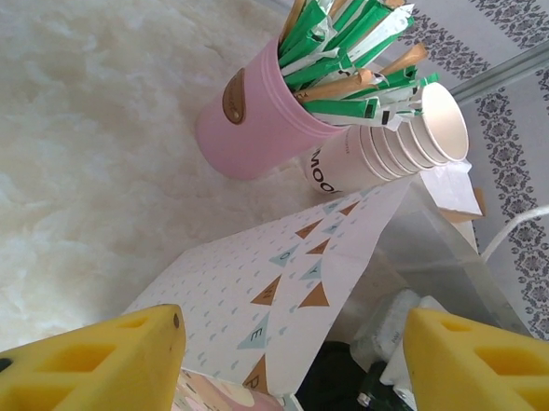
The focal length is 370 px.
Give the horizontal offset in the image from the fingertips to the paper cup at pixel <338, 168>. (Unit: inches) Roughly is fine. Spell it out.
=> two inches to the right
How far the fingers are from the pink cup at pixel <253, 127>? (Unit: inches) Roughly is fine. Spell it out.
=> eleven inches
If we only count the gripper's forward direction, how far is the paper cup at pixel <338, 168> from the fingertips? (Unit: inches) Roughly is fine. Spell it out.
=> fourteen inches
